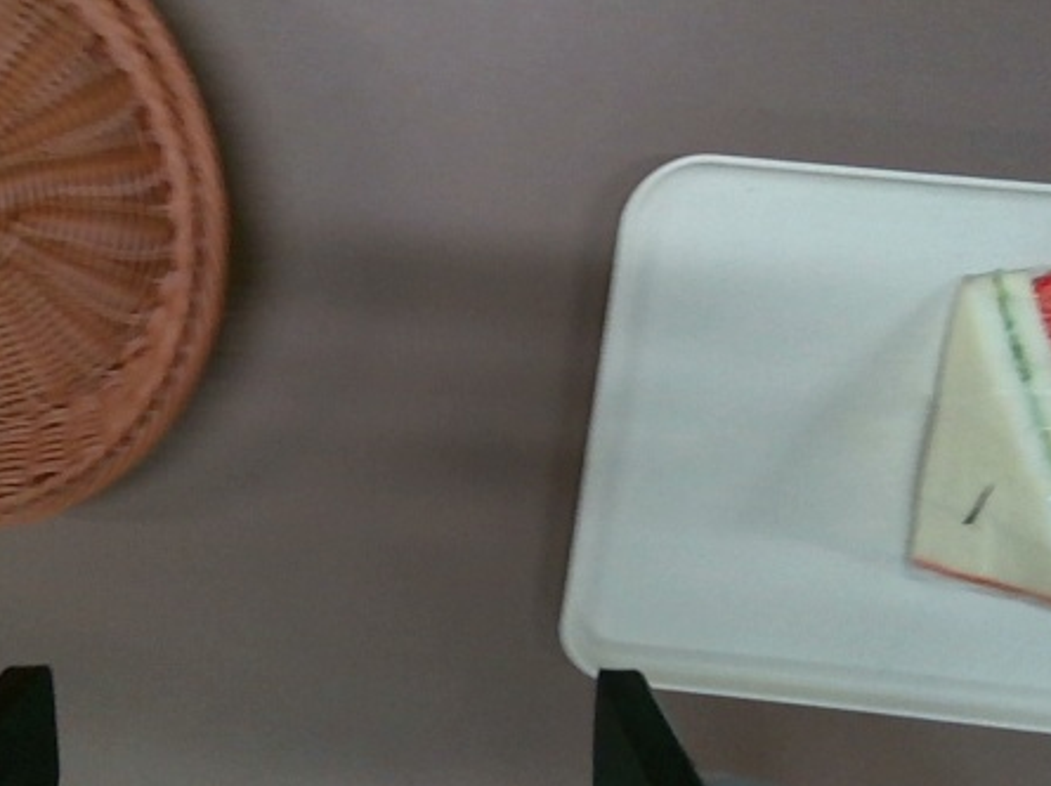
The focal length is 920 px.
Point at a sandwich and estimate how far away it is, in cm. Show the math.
Location: (1035, 440)
Endpoints: (1029, 272), (1029, 595)
Span in pixels = 595 − 272 = 323 px
True span ≈ 15.1 cm
Depth = focal length × true span / span in pixels = 920 × 15.1 / 323 = 43.0 cm
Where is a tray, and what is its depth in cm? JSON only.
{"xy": [749, 494], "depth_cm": 43.9}
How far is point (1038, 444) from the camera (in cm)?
40.9
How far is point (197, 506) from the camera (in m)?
0.472
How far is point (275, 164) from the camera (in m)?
0.412
